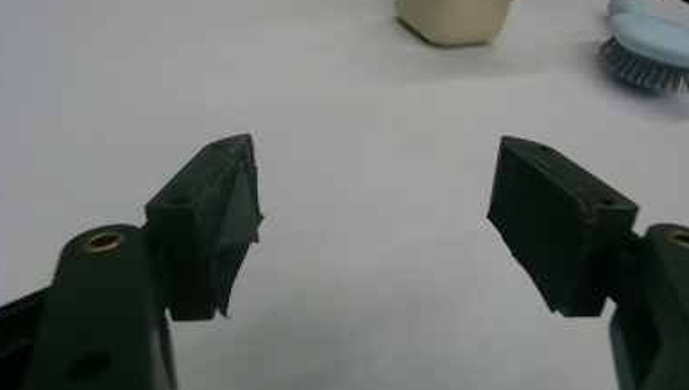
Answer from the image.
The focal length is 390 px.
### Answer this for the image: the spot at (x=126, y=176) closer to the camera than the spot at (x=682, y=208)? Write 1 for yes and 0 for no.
1

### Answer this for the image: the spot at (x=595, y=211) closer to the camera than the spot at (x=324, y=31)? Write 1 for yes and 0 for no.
1

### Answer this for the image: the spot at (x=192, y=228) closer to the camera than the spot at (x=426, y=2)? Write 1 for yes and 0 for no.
1

